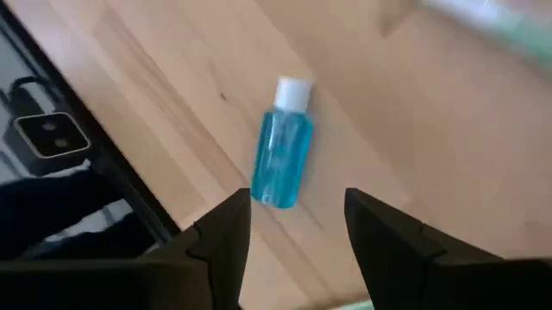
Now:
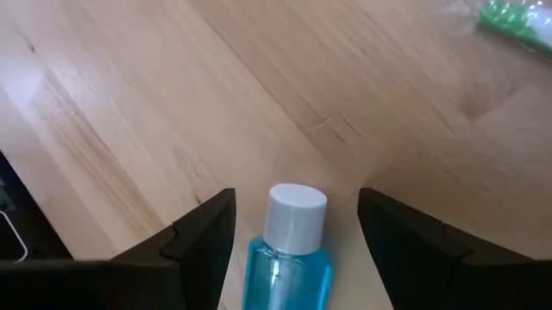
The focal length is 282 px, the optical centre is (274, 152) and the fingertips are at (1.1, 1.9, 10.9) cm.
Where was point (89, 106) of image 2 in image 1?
[142, 34]
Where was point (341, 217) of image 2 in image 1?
[319, 99]
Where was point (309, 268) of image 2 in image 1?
[299, 126]
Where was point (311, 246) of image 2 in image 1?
[301, 108]
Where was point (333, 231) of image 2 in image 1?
[315, 110]
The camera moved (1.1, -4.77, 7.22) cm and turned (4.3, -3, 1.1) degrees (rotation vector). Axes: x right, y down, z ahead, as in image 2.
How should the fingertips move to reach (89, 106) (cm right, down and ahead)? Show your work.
Match in image 1: (142, 34)
Lens distortion: small
Corrected for the turn = (142, 34) rotated by (-4.3, 3, -1.1) degrees = (161, 63)
Disparity in x = 161 − 89 = 72 px
Pixels from centre = 161 − 274 = -113 px
Depth = (focal length × move right − pixels from centre × move ahead) ÷ disparity = (282 × 1.1 − (-113) × 7.22) ÷ 72 = (310.2 − (-815.86)) ÷ 72 = 1126.06 ÷ 72 = 15.6 cm
Right of the camera ≈ -10.4 cm
Down from the camera ≈ -2.6 cm
From the fingertips = (right, down, depth) − fingertips = (-10.4, -2.6, 15.6) − (1.1, 1.9, 10.9) = (-11.5, -4.5, 4.7) cm
Is that point where the fingertips would close? no
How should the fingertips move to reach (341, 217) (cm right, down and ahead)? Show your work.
Match in image 1: (319, 99)
Lens distortion: small
Corrected for the turn = (319, 99) rotated by (-4.3, 3, -1.1) degrees = (333, 119)
Disparity in y = 119 − 217 = -98 px
Pixels from centre = 119 − 152 = -33 px
Depth = (focal length × move down − pixels from centre × move ahead) ÷ disparity = (282 × (-4.77) − (-33) × 7.22) ÷ (-98) = (-1345.14 − (-238.26)) ÷ (-98) = -1106.88 ÷ (-98) = 11.3 cm
Right of the camera = (x − centre x) × depth ÷ focal length = (341 − 274) × 11.3 ÷ 282 = 2.7 cm
Down from the camera = (y − centre y) × depth ÷ focal length = (217 − 152) × 11.3 ÷ 282 = 2.6 cm
From the fingertips = (right, down, depth) − fingertips = (2.7, 2.6, 11.3) − (1.1, 1.9, 10.9) = (1.6, 0.7, 0.4) cm
Is that point where the fingertips would close? yes
